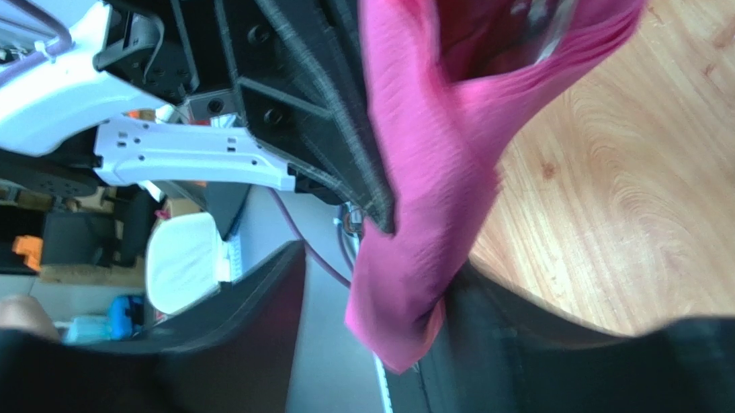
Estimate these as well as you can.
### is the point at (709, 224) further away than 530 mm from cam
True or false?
false

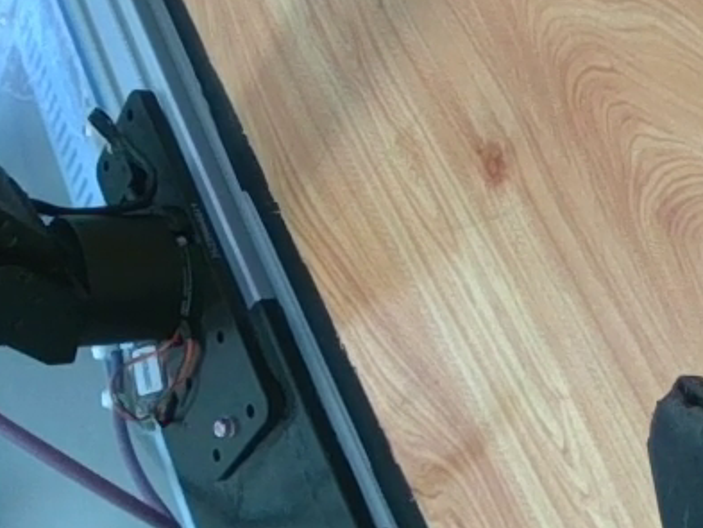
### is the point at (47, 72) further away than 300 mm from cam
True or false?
true

